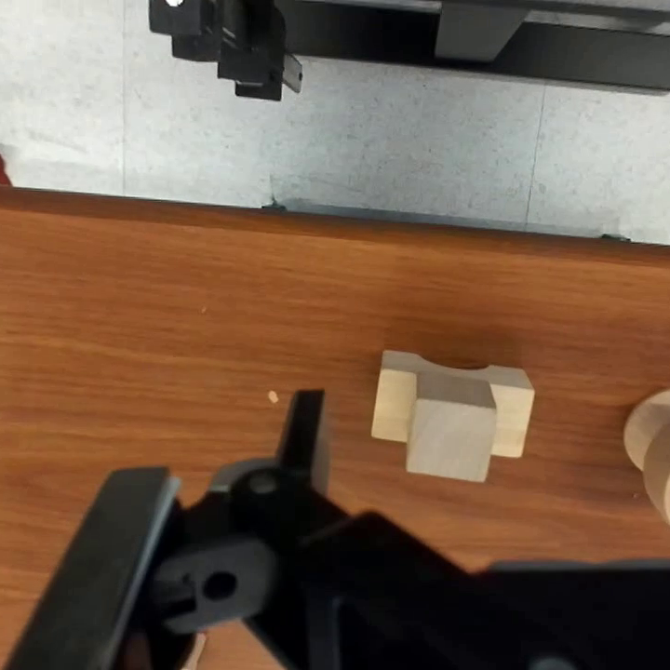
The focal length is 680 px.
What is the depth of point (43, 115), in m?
1.02
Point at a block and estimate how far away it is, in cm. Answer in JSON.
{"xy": [455, 415], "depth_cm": 22.9}
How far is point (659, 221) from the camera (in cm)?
99.4
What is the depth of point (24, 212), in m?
0.28
